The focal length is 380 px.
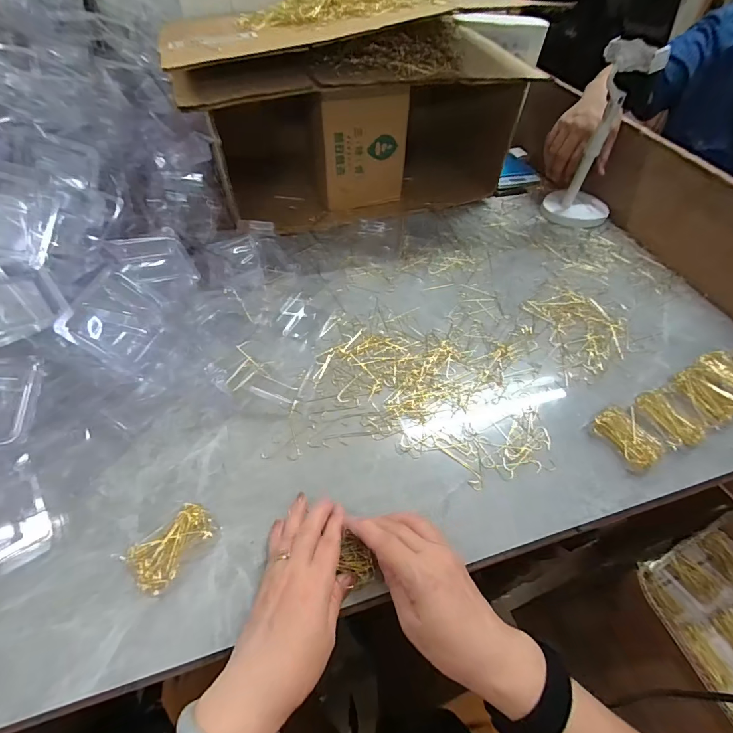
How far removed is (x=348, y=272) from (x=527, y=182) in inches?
20.90

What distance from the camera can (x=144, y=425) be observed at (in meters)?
0.431

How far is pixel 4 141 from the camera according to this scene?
0.422 meters

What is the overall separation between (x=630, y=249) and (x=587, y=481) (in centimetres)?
51.9

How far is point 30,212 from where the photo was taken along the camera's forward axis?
0.446 metres

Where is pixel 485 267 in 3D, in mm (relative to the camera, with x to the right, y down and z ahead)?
(203, -168, 651)

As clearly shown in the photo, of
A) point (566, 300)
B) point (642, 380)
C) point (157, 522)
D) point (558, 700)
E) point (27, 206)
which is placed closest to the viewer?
point (558, 700)

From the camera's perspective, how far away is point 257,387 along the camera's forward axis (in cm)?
46.4

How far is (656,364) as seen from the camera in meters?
0.519

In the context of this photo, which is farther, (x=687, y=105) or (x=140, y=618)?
(x=687, y=105)

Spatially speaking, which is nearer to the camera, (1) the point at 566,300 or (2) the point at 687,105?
(1) the point at 566,300

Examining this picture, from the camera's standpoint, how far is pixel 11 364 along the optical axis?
391 millimetres

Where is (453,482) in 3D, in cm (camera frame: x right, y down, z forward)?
(9.2, 12.1, 40.1)

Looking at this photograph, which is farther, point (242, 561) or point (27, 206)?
point (27, 206)

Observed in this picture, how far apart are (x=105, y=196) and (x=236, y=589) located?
1.634 ft

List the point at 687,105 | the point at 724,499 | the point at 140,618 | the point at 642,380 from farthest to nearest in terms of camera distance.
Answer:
the point at 687,105 → the point at 724,499 → the point at 642,380 → the point at 140,618

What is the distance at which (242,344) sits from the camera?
502 millimetres

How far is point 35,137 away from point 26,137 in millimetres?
10

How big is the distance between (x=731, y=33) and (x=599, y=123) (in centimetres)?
51.2

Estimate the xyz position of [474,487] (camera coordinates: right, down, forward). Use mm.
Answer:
(112, 125, 399)

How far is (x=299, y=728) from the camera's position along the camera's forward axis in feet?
1.387

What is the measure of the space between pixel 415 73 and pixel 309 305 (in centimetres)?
34.9

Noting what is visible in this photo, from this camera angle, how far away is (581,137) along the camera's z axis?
687 mm
